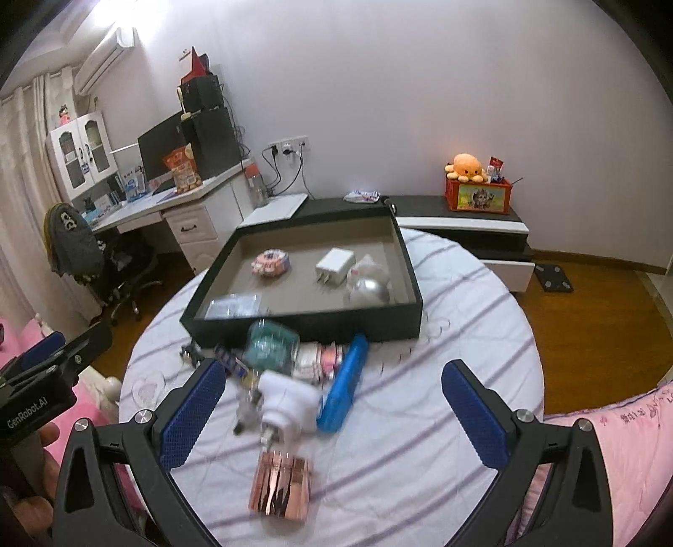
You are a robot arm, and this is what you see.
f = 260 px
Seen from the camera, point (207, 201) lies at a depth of 107.2 centimetres.
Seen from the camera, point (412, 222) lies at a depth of 109.5 centimetres.
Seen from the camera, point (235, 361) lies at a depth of 26.8 centimetres.
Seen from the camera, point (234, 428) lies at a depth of 21.7 centimetres.
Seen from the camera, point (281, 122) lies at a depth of 121.1 centimetres.
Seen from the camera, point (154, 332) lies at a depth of 34.4 centimetres.
